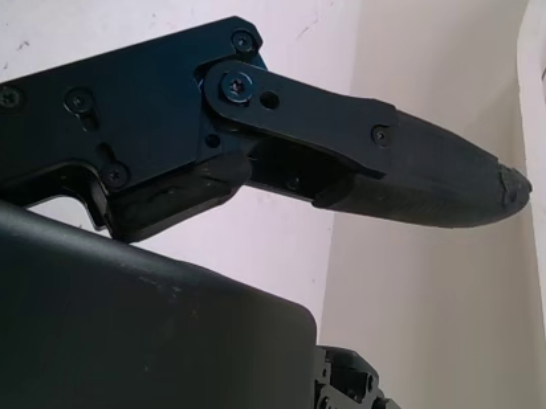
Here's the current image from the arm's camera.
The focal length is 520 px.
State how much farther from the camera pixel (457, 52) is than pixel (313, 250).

361 mm

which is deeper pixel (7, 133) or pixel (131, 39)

pixel (131, 39)

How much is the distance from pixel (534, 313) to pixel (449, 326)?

114 mm

